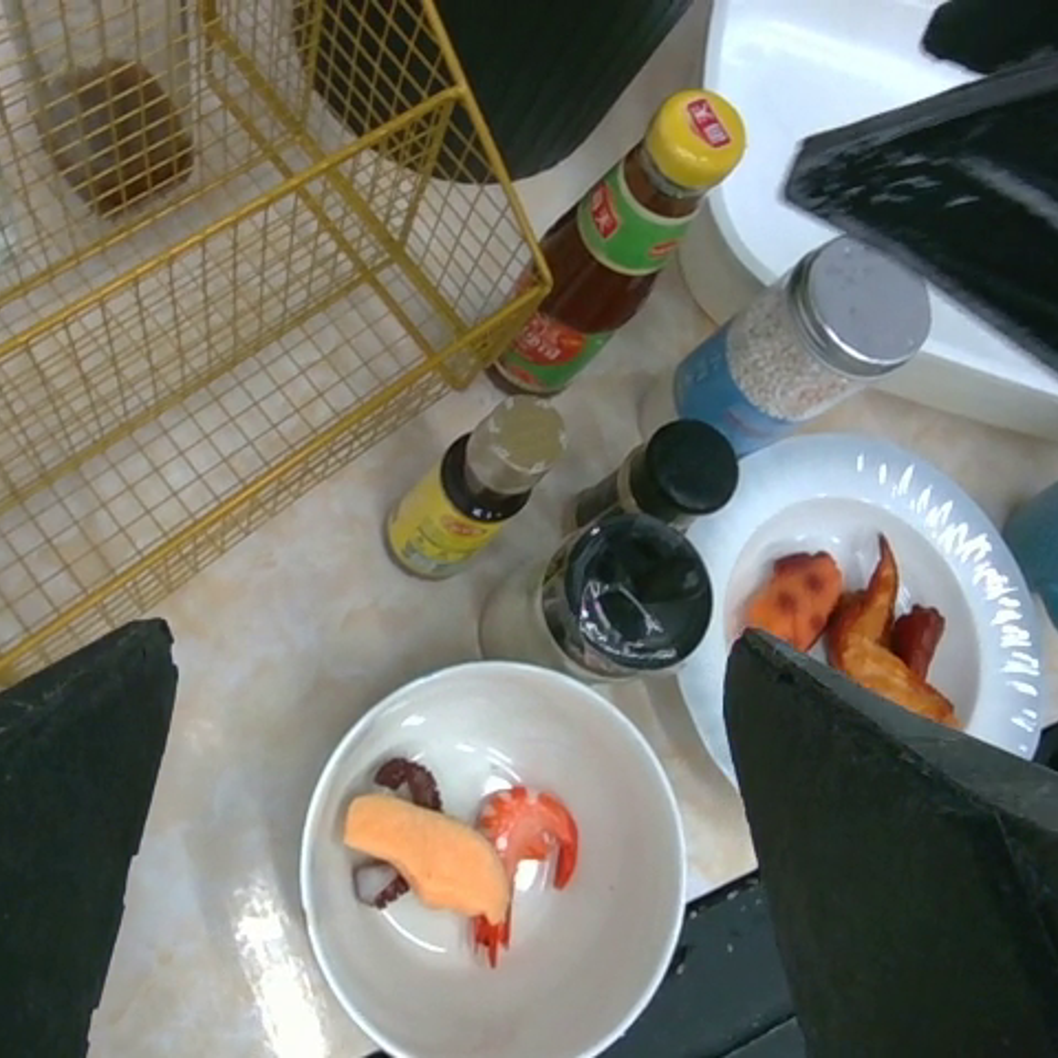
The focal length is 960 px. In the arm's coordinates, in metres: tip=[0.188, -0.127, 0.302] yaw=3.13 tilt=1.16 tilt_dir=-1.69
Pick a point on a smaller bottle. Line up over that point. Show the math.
Smaller bottle: at (446, 519)
Where the gripper would land: (285, 752)
Gap right in the image ≈ 0.051 m
Gap up in the image ≈ 0.085 m
Image right, in the arm's axes = (cos(yaw), sin(yaw)) = (cos(3.13), sin(3.13)) = (-1.000, 0.012)
Image up, in the arm's axes = (-sin(yaw), cos(yaw)) = (-0.012, -1.000)
Move = gap right × image right + gap up × image up = 0.051 × (-1.000, 0.012) + 0.085 × (-0.012, -1.000) = (-0.052, -0.084) m
Target = tip + move = (0.188, -0.127) + (-0.052, -0.084) = (0.136, -0.211) m
Distance to move = √((-0.052)² + (-0.084)²) = 0.099 m
Already lined up (within 0.02 m)? 0.099 ≥ 0.02, so no
